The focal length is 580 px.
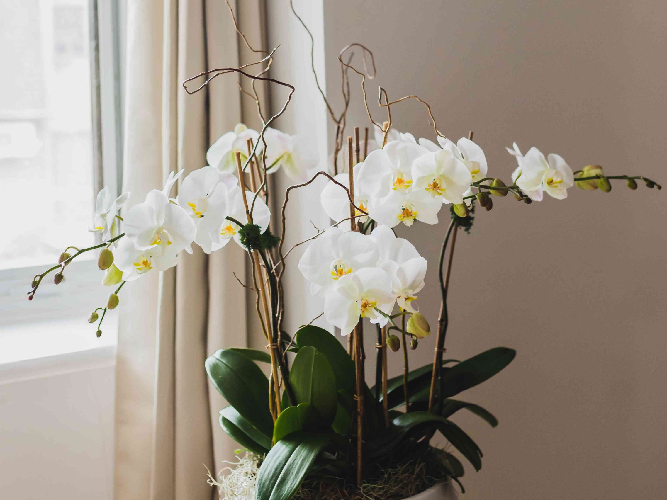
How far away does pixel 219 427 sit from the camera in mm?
1131

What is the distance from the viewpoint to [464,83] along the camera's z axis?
1.18 metres

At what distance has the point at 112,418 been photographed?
1259 mm

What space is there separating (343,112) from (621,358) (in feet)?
3.06

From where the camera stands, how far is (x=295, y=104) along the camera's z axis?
111cm

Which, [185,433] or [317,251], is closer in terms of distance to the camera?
[317,251]

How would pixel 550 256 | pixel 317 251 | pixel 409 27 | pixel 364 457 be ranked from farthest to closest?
pixel 550 256, pixel 409 27, pixel 364 457, pixel 317 251

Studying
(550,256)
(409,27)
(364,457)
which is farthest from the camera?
(550,256)

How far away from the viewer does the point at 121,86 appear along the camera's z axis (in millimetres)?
1440

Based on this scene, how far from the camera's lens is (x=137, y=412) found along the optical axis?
47.0 inches

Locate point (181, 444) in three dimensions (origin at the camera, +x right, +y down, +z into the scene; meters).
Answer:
(-0.30, 0.38, 1.14)

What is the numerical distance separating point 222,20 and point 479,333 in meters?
0.83

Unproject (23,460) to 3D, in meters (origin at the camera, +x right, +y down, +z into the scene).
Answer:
(-0.62, 0.42, 1.18)

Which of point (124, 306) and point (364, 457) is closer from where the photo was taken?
point (364, 457)

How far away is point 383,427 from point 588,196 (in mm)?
856

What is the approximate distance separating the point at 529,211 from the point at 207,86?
73cm

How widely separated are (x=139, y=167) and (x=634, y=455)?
134cm

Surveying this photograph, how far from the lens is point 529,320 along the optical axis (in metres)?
1.31

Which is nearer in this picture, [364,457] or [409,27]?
[364,457]

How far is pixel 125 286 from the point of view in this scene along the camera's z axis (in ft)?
3.92

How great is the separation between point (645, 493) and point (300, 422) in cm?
116

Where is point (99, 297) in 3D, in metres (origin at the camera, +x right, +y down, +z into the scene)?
(-0.56, 0.12, 1.42)

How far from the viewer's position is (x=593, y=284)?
137 cm
